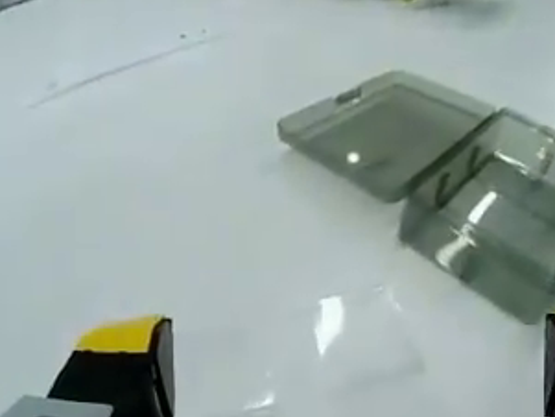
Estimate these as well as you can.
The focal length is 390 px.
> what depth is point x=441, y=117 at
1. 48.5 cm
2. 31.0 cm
2. 31.0 cm
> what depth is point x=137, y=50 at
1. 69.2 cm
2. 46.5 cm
2. 46.5 cm
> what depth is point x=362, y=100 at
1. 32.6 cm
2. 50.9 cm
1. 32.6 cm
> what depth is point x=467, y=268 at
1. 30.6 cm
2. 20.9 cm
2. 20.9 cm
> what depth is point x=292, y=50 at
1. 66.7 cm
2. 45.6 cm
2. 45.6 cm
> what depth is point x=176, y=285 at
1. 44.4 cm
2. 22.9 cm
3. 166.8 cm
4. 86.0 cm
2. 22.9 cm
